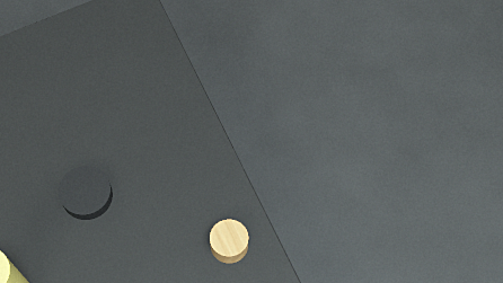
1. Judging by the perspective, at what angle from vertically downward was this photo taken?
About 23°.
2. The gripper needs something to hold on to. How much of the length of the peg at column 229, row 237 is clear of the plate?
About 0.01 m.
